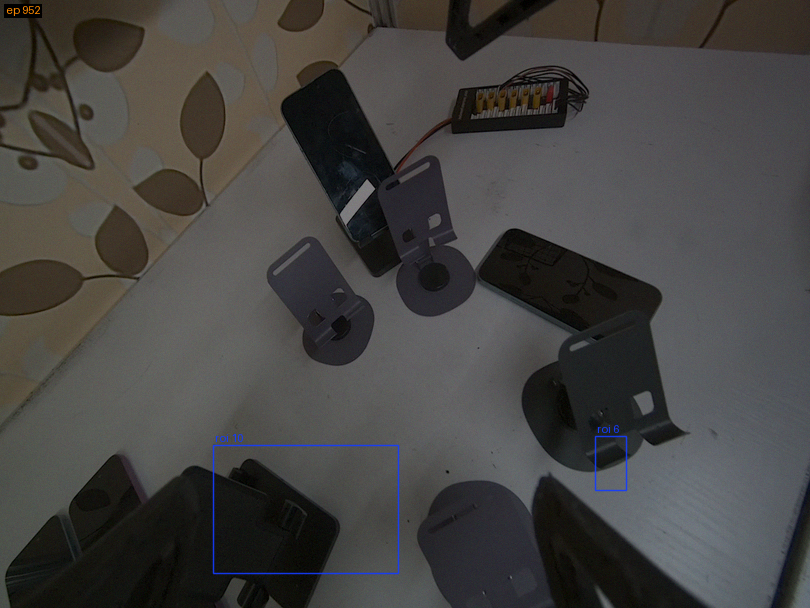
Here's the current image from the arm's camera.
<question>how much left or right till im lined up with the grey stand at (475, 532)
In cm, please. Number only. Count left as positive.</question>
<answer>-6.3</answer>
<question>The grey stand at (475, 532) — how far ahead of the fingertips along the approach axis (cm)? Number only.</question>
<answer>5.4</answer>
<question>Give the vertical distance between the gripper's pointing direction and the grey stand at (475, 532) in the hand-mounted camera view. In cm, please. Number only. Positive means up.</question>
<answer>-10.8</answer>
